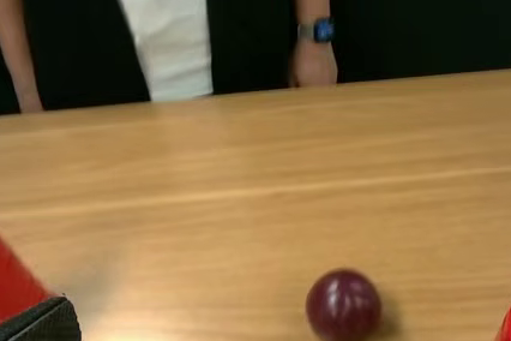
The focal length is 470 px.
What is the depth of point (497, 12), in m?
0.88
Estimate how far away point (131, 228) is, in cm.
45.5
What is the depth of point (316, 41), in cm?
71.6
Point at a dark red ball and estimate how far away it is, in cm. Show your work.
Pixel: (343, 301)
Opposite edges: (311, 324), (376, 291)
Span in pixels = sqrt((376 - 311)^2 + (324 - 291)^2) = 73 px
Physical span ≈ 5.0 cm
Distance from the camera = focal length * physical span / span in pixels = 470 * 5.0 / 73 = 32.2 cm
